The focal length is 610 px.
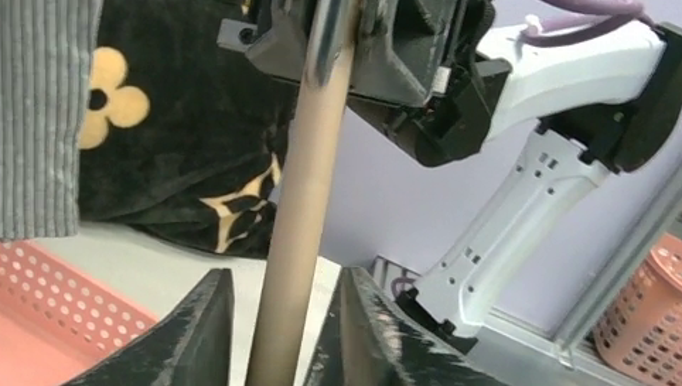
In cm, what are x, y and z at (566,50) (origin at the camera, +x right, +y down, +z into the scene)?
(14.9, -9.5, 41.9)

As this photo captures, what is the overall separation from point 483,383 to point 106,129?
628mm

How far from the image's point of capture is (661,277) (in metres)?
0.859

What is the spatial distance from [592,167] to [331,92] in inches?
17.14

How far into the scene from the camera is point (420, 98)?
0.652 ft

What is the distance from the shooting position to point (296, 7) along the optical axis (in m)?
0.133

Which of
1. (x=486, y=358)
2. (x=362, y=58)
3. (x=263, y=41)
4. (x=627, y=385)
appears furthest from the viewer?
(x=627, y=385)

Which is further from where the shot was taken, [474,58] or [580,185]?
[580,185]

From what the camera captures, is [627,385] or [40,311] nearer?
[40,311]

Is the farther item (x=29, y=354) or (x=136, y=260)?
(x=136, y=260)

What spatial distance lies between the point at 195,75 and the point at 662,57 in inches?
17.85

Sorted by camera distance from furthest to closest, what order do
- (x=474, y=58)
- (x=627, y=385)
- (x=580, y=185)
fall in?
(x=627, y=385), (x=580, y=185), (x=474, y=58)

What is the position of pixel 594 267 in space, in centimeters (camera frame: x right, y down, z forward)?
(35.3, 10.5, 88.3)

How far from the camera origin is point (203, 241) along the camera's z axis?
0.745m

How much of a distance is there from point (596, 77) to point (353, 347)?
394mm

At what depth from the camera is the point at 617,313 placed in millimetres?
916

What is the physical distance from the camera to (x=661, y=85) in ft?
1.552

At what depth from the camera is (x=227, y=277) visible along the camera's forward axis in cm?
13.3

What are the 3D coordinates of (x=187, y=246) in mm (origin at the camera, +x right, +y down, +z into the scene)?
(-195, 68, 758)

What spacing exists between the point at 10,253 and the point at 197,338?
526 millimetres

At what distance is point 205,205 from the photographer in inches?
28.32

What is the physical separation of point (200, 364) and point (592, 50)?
0.407 metres

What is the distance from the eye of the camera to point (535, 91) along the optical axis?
1.332 feet
